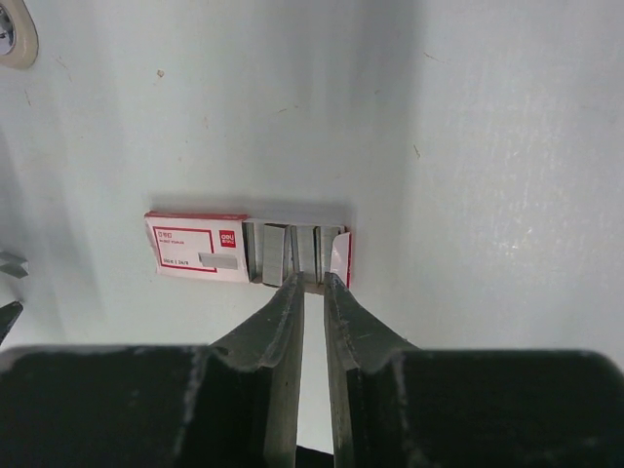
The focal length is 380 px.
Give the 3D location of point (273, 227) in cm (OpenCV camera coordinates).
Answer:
(-2.2, -0.5, 20.0)

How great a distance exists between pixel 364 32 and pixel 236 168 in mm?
92

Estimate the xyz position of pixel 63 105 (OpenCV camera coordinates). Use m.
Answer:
(-0.152, -0.079, 0.227)

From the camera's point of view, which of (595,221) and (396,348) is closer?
(396,348)

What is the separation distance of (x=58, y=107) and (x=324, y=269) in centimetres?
18.9

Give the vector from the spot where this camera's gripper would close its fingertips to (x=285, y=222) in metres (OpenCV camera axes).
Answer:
(-0.015, -0.024, 0.054)

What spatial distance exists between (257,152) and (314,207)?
0.041 meters

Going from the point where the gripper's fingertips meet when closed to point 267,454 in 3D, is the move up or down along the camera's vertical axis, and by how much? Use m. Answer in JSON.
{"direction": "down", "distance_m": 0.024}

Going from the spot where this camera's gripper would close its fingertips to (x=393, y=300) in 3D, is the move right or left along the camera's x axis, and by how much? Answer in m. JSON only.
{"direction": "right", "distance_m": 0.042}

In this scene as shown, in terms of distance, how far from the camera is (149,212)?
0.228 meters

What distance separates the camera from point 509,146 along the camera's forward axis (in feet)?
0.527

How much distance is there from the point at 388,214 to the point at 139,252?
16.4cm

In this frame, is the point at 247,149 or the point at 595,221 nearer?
the point at 595,221

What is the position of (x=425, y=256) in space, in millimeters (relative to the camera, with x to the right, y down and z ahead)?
(54, 10, 189)

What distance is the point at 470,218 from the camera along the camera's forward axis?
0.577ft

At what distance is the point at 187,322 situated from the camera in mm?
256

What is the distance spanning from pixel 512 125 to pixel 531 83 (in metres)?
0.017

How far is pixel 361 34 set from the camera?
164 mm

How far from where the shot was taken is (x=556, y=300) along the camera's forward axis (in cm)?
17.6

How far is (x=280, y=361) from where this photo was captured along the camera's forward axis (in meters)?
0.072

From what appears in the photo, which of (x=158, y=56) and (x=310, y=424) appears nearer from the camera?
(x=158, y=56)

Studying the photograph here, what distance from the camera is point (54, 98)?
0.228 meters

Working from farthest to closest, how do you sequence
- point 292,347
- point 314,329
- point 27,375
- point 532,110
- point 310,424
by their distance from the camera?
point 310,424, point 314,329, point 532,110, point 292,347, point 27,375

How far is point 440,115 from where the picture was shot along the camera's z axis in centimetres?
16.5

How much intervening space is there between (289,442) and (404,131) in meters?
0.134

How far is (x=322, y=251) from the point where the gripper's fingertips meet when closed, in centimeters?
5.3

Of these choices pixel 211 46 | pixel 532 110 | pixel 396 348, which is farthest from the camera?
pixel 211 46
